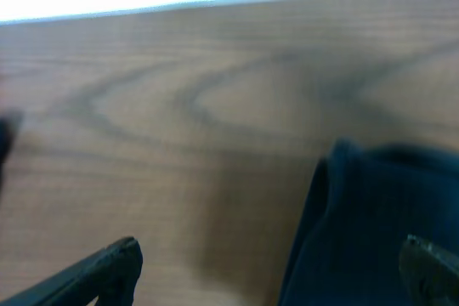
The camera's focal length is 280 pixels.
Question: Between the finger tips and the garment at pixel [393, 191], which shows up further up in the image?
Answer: the garment at pixel [393, 191]

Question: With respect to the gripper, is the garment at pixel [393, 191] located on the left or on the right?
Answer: right

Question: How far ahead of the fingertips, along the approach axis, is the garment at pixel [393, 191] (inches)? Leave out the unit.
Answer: 2.5

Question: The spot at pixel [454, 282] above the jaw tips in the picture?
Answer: no

